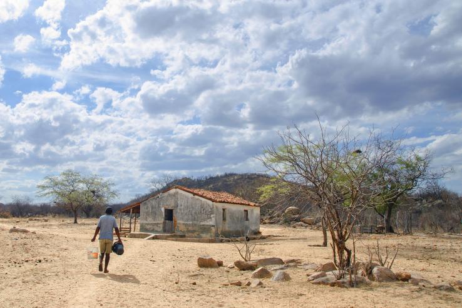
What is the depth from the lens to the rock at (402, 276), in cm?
880.5
